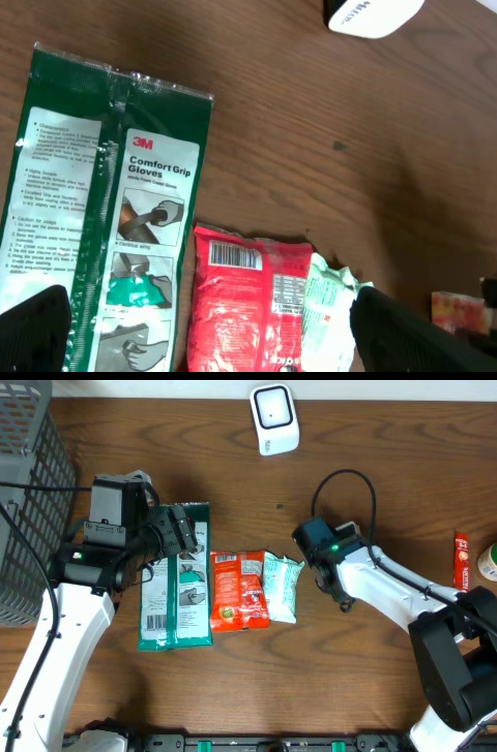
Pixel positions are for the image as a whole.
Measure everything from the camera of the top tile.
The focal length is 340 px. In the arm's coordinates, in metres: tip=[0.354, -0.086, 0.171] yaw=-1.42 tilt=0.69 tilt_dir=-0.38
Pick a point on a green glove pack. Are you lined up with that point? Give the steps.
Green glove pack: pixel (98, 207)
Where the gripper would land if lowered vertically: (119, 258)
Error right in the picture ≈ -0.018 m
Error up in the picture ≈ 0.037 m
Picture right, in the arm's axes = (cos(yaw), sin(yaw)) = (cos(-1.42), sin(-1.42)) = (0.150, -0.989)
Picture up, in the arm's axes = (-sin(yaw), cos(yaw)) = (0.989, 0.150)
Move = error right * picture right + error up * picture up = -0.018 * (0.150, -0.989) + 0.037 * (0.989, 0.150) = (0.034, 0.023) m
Goal = tip + move = (0.354, -0.086) + (0.034, 0.023) = (0.388, -0.063) m
Length of the move = sqrt(0.034^2 + 0.023^2) = 0.041 m
Lined up (within 0.02 m)? 0.041 >= 0.02, so no
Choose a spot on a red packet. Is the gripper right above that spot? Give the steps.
Red packet: pixel (253, 300)
Where the gripper would land if lowered vertically: (119, 258)
Error right in the picture ≈ 0.099 m
Error up in the picture ≈ -0.032 m
Picture right, in the arm's axes = (cos(yaw), sin(yaw)) = (cos(-1.42), sin(-1.42)) = (0.150, -0.989)
Picture up, in the arm's axes = (-sin(yaw), cos(yaw)) = (0.989, 0.150)
Move = error right * picture right + error up * picture up = 0.099 * (0.150, -0.989) + (-0.032) * (0.989, 0.150) = (-0.017, -0.103) m
Goal = tip + move = (0.354, -0.086) + (-0.017, -0.103) = (0.337, -0.189) m
Length of the move = sqrt((-0.017)^2 + (-0.103)^2) = 0.104 m
Lined up (within 0.02 m)? 0.104 >= 0.02, so no
